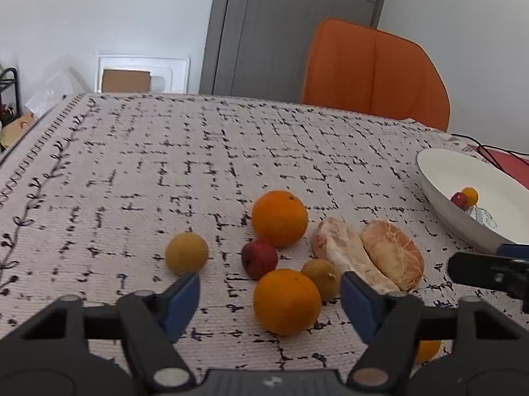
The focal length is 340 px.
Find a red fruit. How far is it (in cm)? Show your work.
Position in the image: (258, 254)
Endpoints: (244, 267), (274, 248)
Apparent size = √((274 - 244)² + (267 - 248)²) = 36 px
Actual size ≈ 2.2 cm
Depth = focal length × actual size / apparent size = 340 × 2.2 / 36 = 20.8 cm
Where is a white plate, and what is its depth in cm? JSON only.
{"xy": [515, 215], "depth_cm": 34.8}
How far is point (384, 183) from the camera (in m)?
0.356
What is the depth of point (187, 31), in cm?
145.1
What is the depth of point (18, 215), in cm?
20.0
